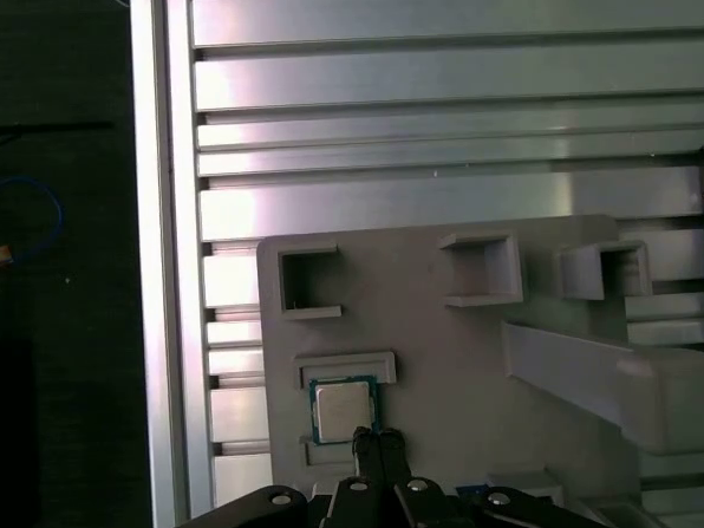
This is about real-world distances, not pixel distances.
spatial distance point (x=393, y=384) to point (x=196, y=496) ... 13.6 centimeters
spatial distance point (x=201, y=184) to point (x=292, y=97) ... 7.7 centimeters
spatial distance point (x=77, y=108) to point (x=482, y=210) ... 119.6 centimeters
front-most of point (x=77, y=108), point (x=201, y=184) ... Point (x=201, y=184)
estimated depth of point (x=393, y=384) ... 27.4 centimeters
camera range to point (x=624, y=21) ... 29.4 centimeters
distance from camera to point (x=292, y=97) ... 28.7 centimeters
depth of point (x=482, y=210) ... 28.5 centimeters
